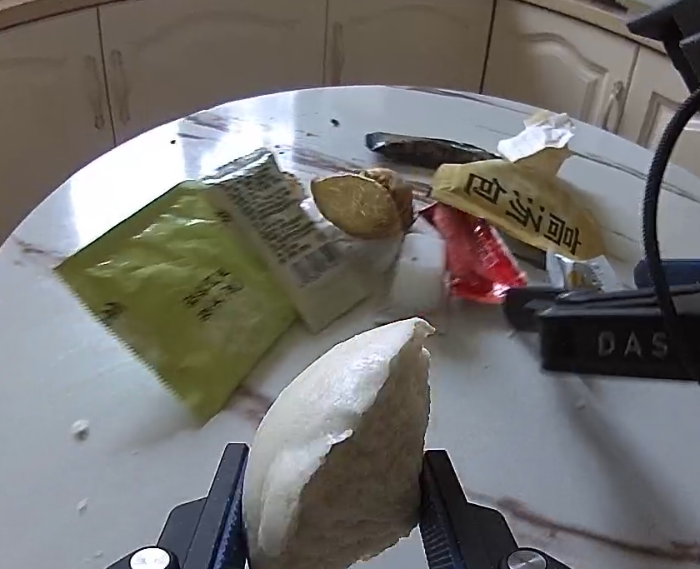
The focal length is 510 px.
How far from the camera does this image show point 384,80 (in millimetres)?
1092

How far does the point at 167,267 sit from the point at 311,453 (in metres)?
0.13

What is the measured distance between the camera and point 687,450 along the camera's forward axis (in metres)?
0.18

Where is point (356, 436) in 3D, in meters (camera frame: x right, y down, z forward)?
(0.001, 0.027, 0.090)

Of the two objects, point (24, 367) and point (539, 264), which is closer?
point (24, 367)

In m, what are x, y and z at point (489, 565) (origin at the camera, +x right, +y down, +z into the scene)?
(0.023, 0.046, 0.075)

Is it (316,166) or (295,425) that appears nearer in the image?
(295,425)

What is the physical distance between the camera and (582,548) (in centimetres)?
14.4

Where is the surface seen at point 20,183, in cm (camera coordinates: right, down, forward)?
(-61.0, -20.2, 82.3)

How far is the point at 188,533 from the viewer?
0.08 m

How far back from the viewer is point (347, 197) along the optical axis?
9.79 inches

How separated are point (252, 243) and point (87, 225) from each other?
0.12 meters

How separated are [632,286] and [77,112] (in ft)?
2.96

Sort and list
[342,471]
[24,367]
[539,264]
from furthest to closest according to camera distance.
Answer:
[539,264]
[24,367]
[342,471]

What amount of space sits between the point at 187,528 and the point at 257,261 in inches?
5.68

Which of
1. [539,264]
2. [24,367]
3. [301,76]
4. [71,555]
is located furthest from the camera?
[301,76]

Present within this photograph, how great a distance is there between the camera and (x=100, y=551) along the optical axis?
0.13 metres

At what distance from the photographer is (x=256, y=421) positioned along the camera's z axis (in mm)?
178

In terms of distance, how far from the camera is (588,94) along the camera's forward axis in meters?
0.96

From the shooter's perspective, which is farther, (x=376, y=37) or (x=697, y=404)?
(x=376, y=37)

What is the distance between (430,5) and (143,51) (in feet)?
2.01

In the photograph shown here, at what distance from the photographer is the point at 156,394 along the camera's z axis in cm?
18.3

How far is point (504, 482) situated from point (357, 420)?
0.10 meters
